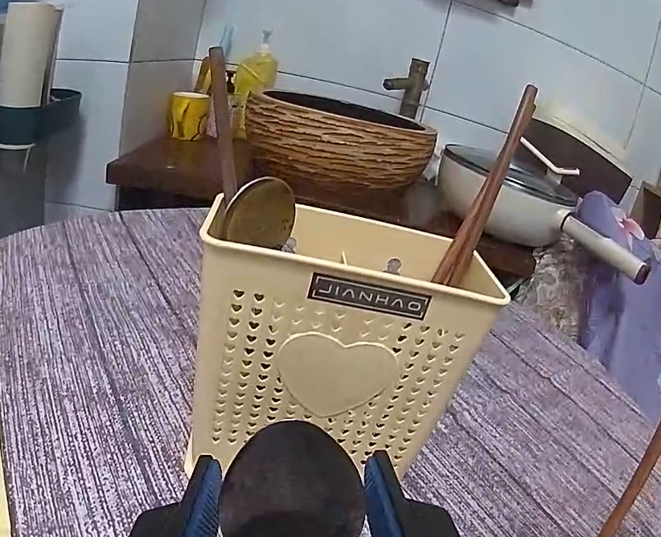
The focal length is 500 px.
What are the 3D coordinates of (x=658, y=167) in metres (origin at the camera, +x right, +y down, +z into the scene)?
(0.969, -0.333, 1.211)

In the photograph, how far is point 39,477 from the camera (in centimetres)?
22.5

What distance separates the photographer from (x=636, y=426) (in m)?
0.433

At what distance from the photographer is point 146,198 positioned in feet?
2.888

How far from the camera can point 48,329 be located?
0.345m

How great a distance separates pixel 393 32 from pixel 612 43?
607 millimetres

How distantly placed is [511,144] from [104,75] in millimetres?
789

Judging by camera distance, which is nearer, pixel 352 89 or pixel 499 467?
pixel 499 467

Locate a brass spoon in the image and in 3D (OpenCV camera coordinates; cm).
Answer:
(260, 215), at (-3.4, -2.7, 24.2)

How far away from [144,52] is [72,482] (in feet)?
2.754

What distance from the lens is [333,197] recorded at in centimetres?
84.8

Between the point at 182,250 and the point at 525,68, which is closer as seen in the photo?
the point at 182,250

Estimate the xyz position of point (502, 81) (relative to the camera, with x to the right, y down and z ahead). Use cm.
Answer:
(44.4, -49.0, 115.5)

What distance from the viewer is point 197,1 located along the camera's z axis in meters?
1.034

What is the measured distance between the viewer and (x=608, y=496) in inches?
12.86

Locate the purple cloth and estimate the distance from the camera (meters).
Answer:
(99, 363), 0.326 meters

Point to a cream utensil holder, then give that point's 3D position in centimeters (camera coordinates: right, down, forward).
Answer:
[340, 347], at (0.5, 3.5, 21.9)

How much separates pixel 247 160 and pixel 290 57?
1.197 ft

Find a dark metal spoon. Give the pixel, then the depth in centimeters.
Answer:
(292, 500), 10.3 centimeters

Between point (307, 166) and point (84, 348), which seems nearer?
point (84, 348)

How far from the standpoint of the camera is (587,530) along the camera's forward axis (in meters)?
0.290
